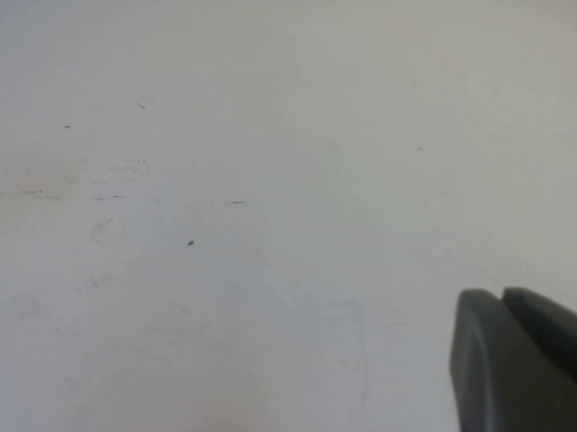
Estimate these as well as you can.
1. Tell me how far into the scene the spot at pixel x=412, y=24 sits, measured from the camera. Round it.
around 22 in
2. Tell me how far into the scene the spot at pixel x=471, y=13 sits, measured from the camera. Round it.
around 23 in
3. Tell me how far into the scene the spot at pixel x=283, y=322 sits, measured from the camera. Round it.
around 12 in
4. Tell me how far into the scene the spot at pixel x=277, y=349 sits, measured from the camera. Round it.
around 11 in
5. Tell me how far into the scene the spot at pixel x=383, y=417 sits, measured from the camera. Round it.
around 10 in
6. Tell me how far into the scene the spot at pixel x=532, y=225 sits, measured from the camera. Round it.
around 14 in
